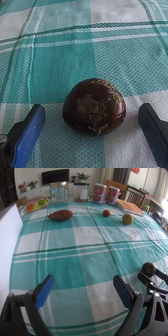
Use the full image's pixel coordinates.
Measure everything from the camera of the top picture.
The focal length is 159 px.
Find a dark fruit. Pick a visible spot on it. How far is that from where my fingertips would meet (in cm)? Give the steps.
Where the fingertips would meet: pixel (91, 108), depth ≈ 12.9 cm
Dark fruit: pixel (94, 106), depth ≈ 10.0 cm
Forward = object depth - fingertip depth = 10.0 - 12.9 = -2.9 cm
Right of the fingertips ≈ 0.1 cm
Down from the fingertips ≈ -0.9 cm
Total distance = √(forward² + right² + down²) = √((-2.9)² + 0.1² + (-0.9)²) = 3.0 cm
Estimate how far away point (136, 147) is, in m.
0.10
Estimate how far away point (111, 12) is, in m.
0.21
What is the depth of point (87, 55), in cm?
16.3
